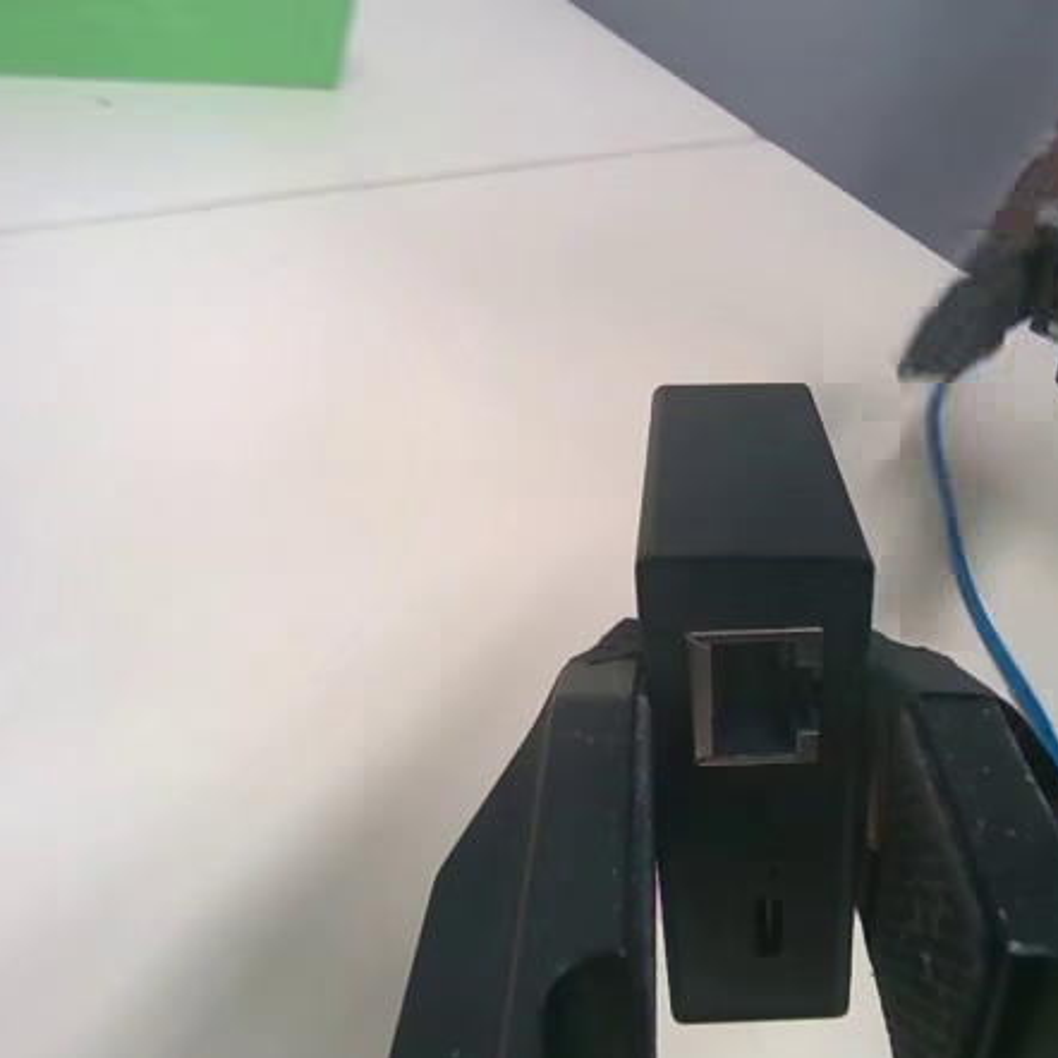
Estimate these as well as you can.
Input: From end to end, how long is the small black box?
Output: Roughly 7.0 centimeters
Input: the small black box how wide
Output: Roughly 1.8 centimeters
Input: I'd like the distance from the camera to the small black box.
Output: Roughly 7.8 centimeters
